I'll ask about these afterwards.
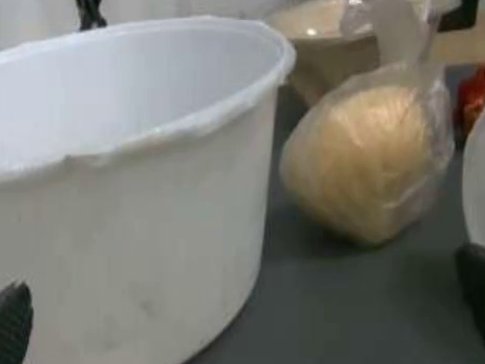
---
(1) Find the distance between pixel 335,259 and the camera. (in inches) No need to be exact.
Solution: 11 inches
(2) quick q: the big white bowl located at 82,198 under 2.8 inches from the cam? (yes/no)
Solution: no
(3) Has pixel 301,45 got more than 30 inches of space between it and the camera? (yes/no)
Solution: no
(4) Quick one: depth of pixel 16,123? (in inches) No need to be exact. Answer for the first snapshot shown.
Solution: 14 inches
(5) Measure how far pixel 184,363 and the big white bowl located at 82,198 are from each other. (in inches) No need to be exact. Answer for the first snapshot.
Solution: 4 inches
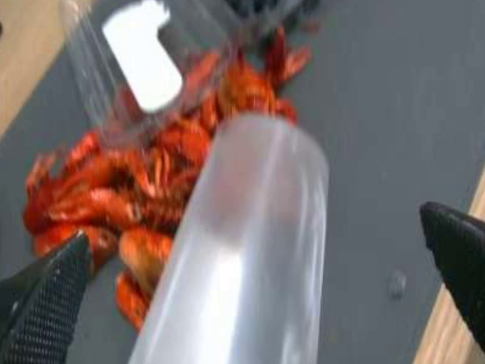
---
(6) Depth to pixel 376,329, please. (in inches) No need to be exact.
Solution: 7 inches
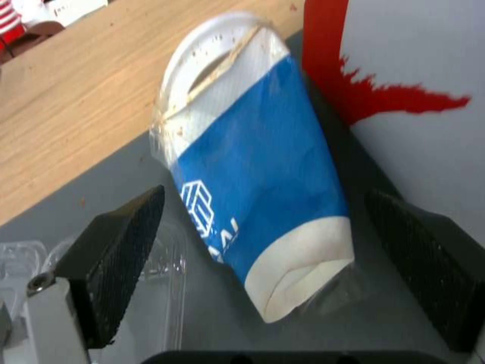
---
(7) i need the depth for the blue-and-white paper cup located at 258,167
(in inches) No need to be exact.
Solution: 5 inches
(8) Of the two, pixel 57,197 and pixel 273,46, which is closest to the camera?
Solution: pixel 273,46
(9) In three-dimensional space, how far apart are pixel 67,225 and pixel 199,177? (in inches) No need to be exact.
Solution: 5 inches
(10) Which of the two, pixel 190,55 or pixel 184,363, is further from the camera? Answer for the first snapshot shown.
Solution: pixel 190,55
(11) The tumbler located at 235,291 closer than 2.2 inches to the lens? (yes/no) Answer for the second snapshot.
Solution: no
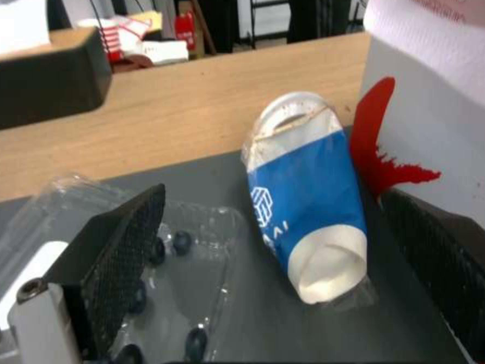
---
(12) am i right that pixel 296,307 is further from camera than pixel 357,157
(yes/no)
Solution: no
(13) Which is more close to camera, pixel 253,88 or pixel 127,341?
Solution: pixel 127,341
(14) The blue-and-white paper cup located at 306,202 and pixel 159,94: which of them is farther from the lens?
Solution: pixel 159,94
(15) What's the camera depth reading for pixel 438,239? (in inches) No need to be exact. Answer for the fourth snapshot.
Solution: 3 inches
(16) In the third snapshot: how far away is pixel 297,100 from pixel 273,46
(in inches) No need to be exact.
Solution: 1 inch
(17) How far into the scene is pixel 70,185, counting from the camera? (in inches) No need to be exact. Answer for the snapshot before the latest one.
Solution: 9 inches
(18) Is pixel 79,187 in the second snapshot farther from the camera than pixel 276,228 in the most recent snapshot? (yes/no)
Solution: yes
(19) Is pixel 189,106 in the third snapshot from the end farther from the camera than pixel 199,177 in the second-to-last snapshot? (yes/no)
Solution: yes
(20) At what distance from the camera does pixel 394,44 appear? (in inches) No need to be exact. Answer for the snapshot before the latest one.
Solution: 4 inches
